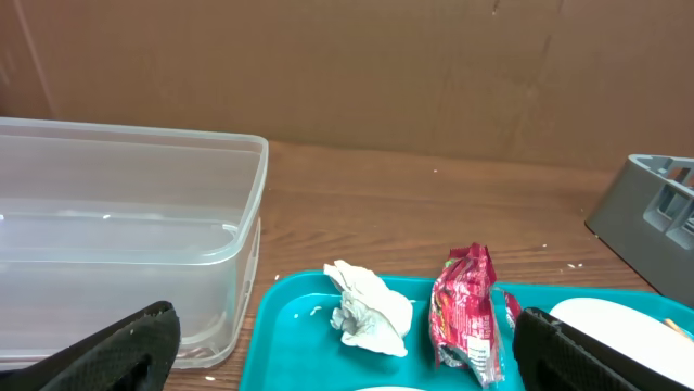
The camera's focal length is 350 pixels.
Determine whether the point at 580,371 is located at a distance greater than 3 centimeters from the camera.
Yep

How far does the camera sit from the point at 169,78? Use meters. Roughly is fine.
The camera is 0.56 meters from the point at 169,78.

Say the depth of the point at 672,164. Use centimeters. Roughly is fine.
I'd estimate 45 centimeters.

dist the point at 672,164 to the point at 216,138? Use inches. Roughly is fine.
Approximately 22 inches.

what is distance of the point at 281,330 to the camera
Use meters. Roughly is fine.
I'd say 0.28 meters.

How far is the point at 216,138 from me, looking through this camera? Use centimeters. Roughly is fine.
Its depth is about 34 centimeters.

